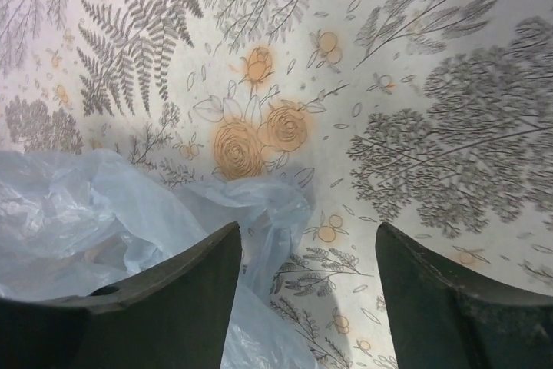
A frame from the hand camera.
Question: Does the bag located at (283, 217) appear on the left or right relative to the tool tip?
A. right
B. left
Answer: B

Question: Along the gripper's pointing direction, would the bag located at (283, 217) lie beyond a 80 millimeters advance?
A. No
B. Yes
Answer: A

